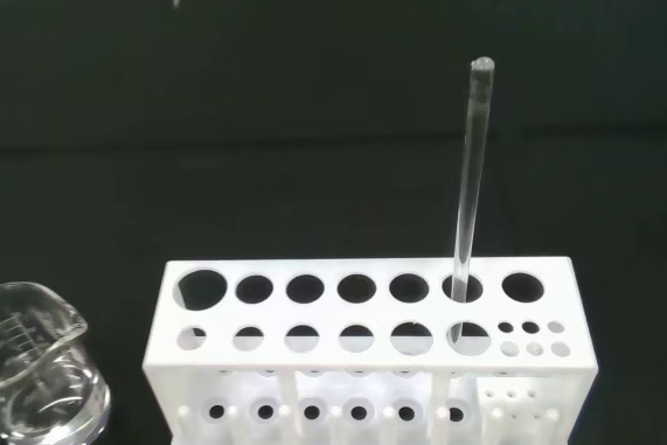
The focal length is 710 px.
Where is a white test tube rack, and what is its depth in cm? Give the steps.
Location: (369, 366)
Edge pixels: (147, 379), (595, 379)
Apparent size = 595 − 147 = 448 px
Physical size ≈ 22.7 cm
Distance = focal length × physical size / apparent size = 710 × 22.7 / 448 = 36.0 cm
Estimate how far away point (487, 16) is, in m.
0.71
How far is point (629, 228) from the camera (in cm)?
51.6
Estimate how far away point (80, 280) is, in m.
0.53
